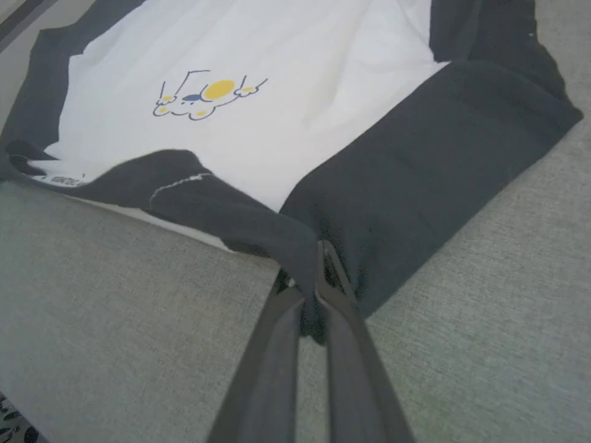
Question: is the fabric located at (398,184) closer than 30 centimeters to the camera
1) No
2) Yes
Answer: 2

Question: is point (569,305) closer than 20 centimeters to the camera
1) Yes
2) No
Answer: 1

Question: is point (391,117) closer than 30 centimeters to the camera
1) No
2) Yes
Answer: 2

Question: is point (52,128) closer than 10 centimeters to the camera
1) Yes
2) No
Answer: 2

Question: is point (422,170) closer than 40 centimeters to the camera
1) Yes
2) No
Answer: 1

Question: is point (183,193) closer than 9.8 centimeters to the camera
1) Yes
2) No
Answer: 2

